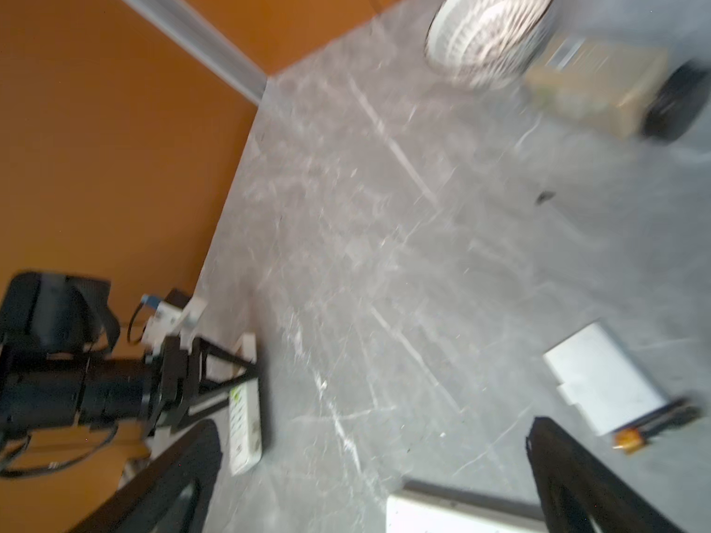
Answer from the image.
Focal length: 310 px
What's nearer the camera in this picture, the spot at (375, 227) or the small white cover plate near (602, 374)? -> the small white cover plate near (602, 374)
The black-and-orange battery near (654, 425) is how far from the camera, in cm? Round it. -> ~16 cm
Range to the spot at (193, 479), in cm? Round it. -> ~9 cm
